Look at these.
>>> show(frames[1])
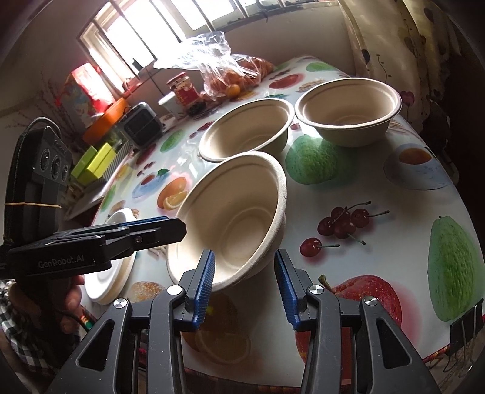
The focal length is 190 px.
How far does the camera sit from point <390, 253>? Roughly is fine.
111 mm
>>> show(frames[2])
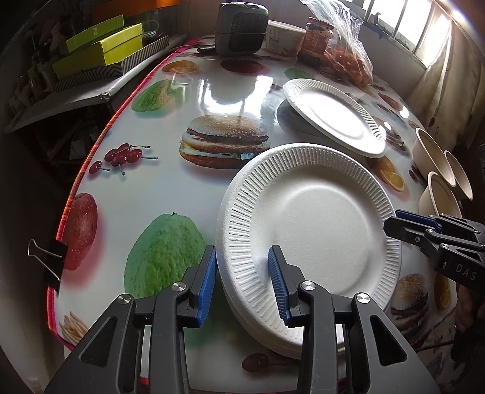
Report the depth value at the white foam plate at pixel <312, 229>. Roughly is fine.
142 mm
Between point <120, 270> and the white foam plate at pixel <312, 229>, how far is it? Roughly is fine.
160 mm
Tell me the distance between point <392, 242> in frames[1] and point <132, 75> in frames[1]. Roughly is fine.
1053 mm
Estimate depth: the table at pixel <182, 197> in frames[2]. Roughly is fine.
155 mm
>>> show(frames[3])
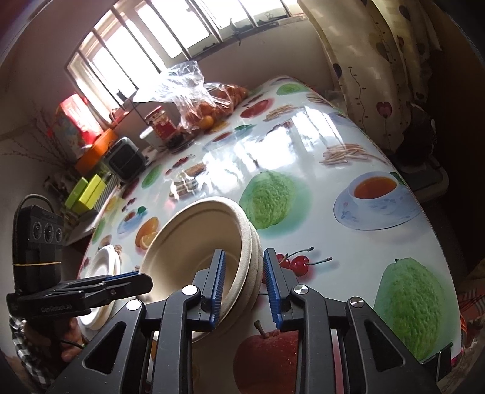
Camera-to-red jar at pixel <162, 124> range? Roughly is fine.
472 mm
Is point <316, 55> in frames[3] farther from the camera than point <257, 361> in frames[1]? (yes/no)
Yes
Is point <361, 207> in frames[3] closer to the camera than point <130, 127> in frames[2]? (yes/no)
Yes
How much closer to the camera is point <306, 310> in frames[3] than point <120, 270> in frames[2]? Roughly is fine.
57 mm
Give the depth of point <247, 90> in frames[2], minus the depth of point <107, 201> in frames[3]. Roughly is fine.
-409 mm
